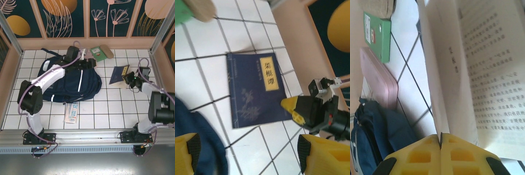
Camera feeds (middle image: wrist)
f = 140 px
How far sideways must you move the gripper to be aligned with the yellow title label at (269, 74)?
Answer:
Right 5.3 centimetres.
if the hand moves 50 centimetres straight ahead, does it still fall short of the yellow title label at (269, 74)
Answer yes or no.
Answer:
No.
